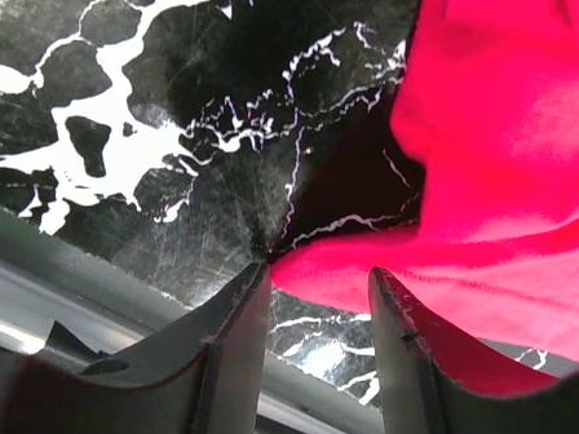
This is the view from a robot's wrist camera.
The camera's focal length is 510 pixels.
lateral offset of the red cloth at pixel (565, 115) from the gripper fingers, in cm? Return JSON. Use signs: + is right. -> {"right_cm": 6}
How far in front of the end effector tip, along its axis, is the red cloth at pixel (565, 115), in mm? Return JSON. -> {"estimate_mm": 23}
